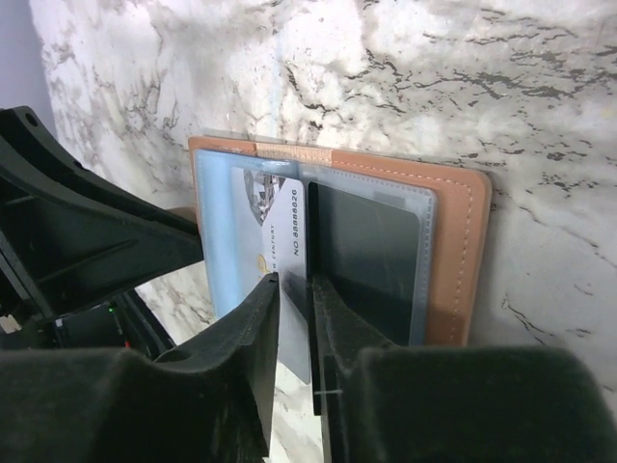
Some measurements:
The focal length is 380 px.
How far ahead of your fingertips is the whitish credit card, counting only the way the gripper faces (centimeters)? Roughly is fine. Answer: 3 cm in the pointing direction.
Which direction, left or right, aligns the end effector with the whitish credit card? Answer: Left, as far as I can tell.
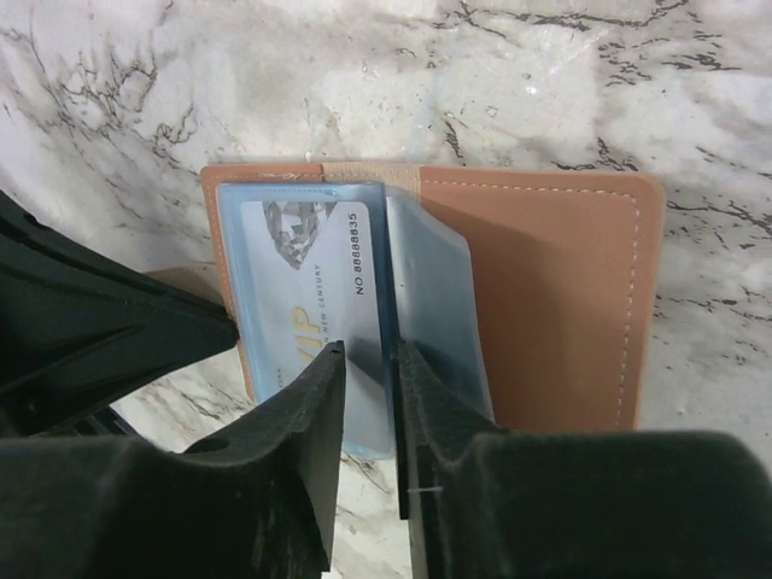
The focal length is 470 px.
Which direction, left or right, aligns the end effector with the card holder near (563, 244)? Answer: Right, as far as I can tell.
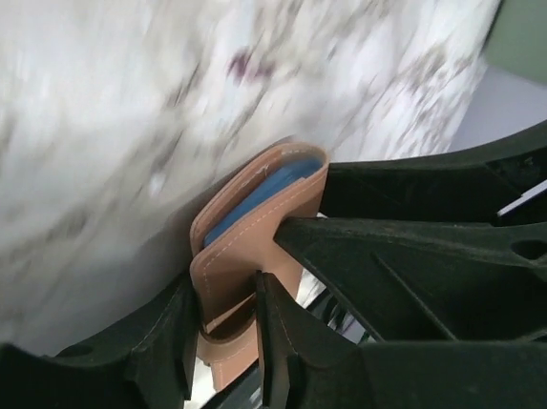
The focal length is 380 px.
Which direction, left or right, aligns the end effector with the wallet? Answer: Right, as far as I can tell.
